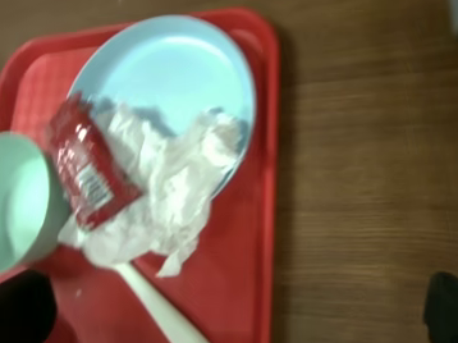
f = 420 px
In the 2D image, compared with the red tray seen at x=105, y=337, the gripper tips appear higher.
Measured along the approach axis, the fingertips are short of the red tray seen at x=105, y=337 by 16.1 cm.
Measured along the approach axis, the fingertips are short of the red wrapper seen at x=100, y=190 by 20.3 cm.
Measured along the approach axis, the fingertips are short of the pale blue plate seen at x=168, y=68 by 29.2 cm.
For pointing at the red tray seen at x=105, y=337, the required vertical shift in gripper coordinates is down.
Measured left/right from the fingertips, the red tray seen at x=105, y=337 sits 10.5 cm to the left.
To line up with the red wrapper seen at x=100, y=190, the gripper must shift left.
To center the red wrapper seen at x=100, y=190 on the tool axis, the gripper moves 10.6 cm to the left and 9.8 cm down.
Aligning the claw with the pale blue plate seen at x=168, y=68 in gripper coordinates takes 6.3 cm to the left and 2.6 cm down.
